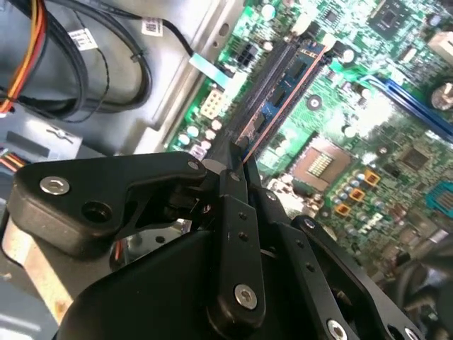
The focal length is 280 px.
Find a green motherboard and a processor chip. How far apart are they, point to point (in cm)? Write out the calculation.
Green motherboard: at (351, 161), depth ≈ 23.5 cm
Processor chip: at (321, 162), depth ≈ 23.7 cm
Difference in the image plane ≈ 2.5 cm
Depth difference = 23.7 − 23.5 = 0.2 cm
Straight-line distance = √(difference in the image plane² + depth difference²) = √(2.5² + 0.2²) = 2.5 cm
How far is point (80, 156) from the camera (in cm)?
22.1
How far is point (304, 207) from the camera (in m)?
0.251
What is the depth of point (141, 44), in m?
0.205
